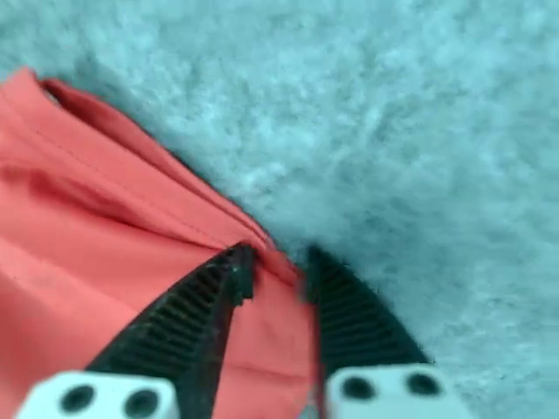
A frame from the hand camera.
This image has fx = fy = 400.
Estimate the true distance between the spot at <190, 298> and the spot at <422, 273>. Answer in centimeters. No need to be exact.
7
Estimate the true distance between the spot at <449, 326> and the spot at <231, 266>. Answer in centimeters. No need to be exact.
7
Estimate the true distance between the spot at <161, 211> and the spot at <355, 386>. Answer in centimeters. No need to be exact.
7
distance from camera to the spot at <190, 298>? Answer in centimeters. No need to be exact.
10
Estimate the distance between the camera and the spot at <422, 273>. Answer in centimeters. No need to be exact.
12
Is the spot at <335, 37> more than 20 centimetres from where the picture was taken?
No.
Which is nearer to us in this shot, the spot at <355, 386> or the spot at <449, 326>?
spot at <355, 386>
